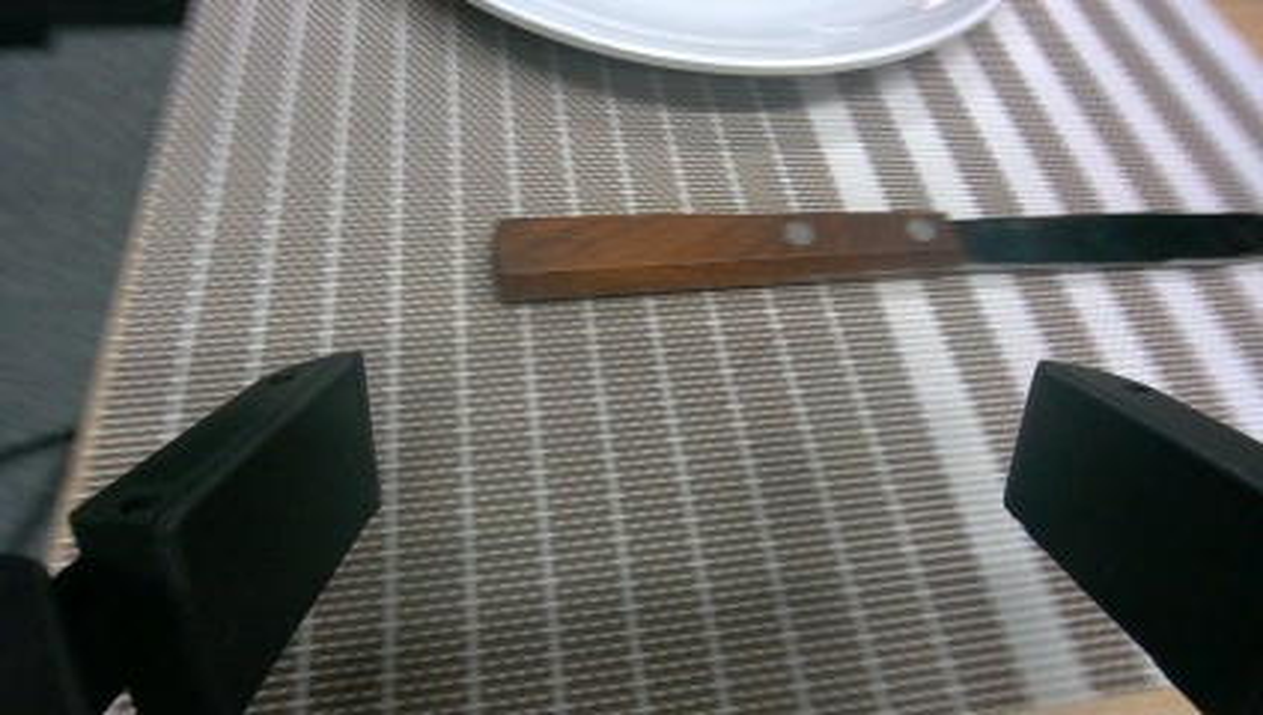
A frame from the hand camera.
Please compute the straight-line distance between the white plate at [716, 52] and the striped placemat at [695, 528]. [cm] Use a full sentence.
A string stretched from the white plate at [716, 52] to the striped placemat at [695, 528] would measure 10.5 centimetres.
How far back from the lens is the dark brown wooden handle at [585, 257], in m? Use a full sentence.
The distance between the lens and the dark brown wooden handle at [585, 257] is 0.133 metres.
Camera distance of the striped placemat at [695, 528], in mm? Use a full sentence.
The depth of the striped placemat at [695, 528] is 115 millimetres.
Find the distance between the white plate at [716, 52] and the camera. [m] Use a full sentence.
The depth of the white plate at [716, 52] is 0.147 metres.
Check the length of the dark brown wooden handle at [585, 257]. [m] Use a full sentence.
End to end, the dark brown wooden handle at [585, 257] spans about 0.104 metres.
